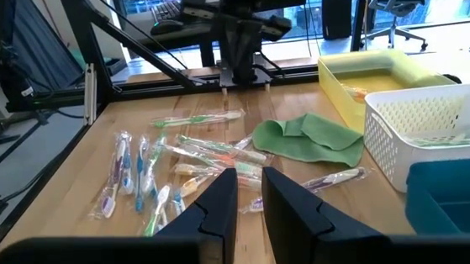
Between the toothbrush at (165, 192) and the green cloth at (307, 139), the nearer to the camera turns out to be the toothbrush.
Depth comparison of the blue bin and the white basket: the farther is the white basket.
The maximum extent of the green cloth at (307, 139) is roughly 0.181 m.
